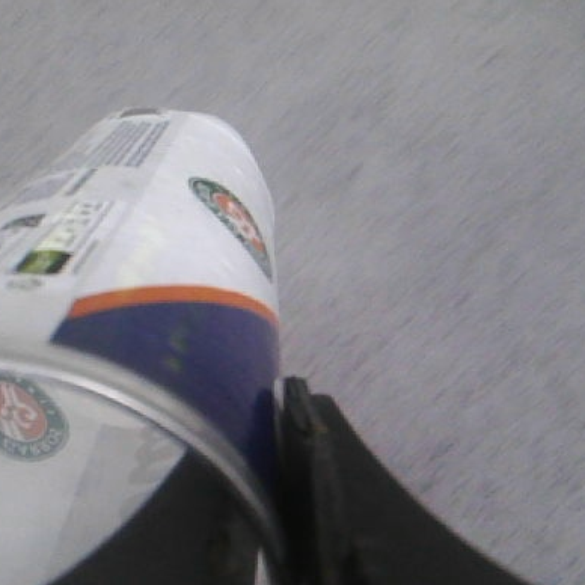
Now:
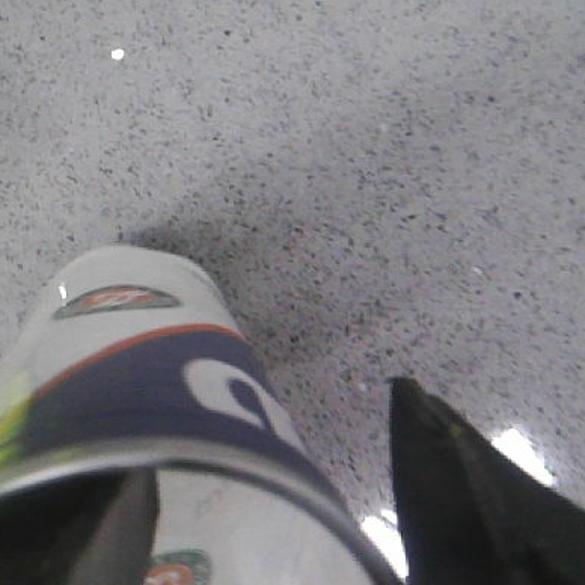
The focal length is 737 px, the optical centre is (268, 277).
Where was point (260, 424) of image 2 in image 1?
moved
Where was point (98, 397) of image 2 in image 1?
on the gripper
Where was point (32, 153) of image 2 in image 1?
out of view
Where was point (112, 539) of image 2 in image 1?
on the gripper
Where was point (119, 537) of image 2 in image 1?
on the gripper
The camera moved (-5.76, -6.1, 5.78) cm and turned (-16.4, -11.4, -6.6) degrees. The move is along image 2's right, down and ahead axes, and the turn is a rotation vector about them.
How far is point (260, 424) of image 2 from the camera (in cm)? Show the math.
In image 1: it moved, so can't triangulate
Depth by eye ≈ 12.7 cm
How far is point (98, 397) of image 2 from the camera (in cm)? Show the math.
In image 1: it moves with the camera, so can't triangulate
Depth by eye ≈ 11.5 cm
